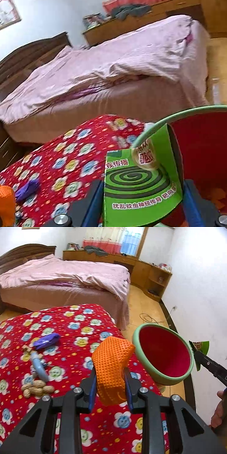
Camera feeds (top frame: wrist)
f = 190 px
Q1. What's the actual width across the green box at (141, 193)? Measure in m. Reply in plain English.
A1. The green box at (141, 193) is roughly 0.050 meters across.

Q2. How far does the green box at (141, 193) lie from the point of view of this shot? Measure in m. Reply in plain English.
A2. The camera sees the green box at (141, 193) at a depth of 0.111 meters.

